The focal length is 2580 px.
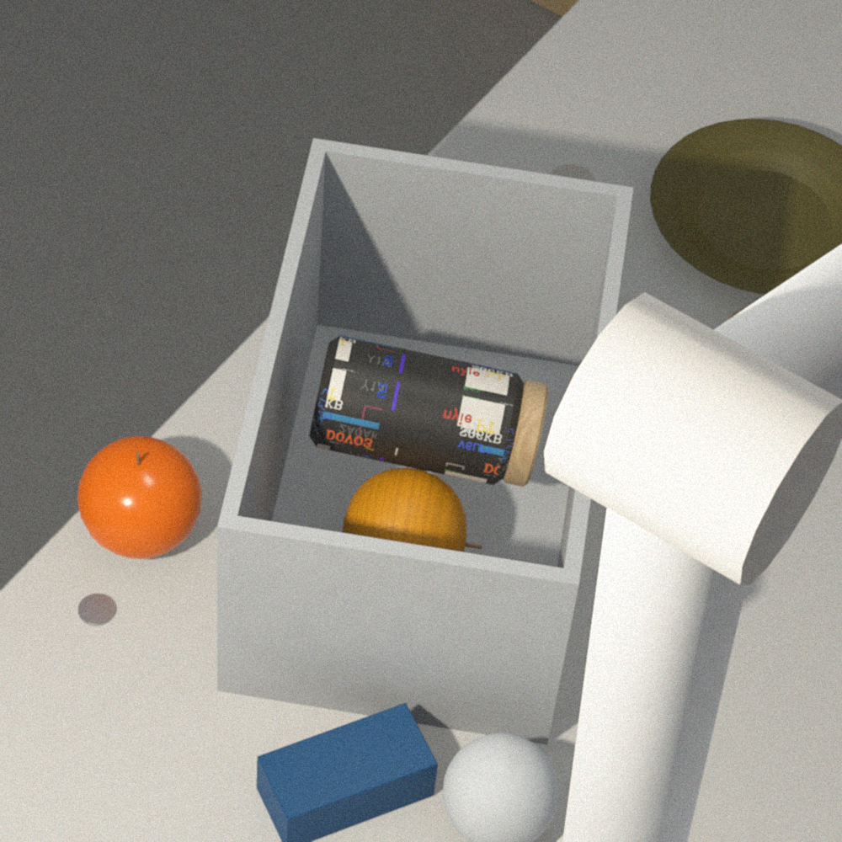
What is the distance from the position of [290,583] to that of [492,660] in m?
0.126

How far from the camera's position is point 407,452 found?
1.547 metres

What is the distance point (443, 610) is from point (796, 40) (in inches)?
26.49

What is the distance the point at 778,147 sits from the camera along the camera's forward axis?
1.837m

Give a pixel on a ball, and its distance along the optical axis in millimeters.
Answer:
[501, 790], 1446 millimeters

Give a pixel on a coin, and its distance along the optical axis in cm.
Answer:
(96, 610), 157.4 cm

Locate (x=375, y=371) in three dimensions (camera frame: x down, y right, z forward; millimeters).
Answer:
(-29, -27, 1539)

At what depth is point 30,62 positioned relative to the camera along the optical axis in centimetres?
301.1

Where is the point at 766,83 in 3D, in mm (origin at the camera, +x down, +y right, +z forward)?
(-247, 254, 1893)

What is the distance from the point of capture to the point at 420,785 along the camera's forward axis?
4.901ft

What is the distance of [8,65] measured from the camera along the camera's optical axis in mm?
3006

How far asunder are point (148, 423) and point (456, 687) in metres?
1.242

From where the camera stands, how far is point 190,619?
157.7cm

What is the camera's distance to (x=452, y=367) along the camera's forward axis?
1.552 meters

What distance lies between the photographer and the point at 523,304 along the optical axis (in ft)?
5.494

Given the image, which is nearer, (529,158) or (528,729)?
(528,729)

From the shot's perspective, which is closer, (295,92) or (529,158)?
(529,158)

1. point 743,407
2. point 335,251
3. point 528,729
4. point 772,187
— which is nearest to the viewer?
point 743,407

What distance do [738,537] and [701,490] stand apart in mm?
20
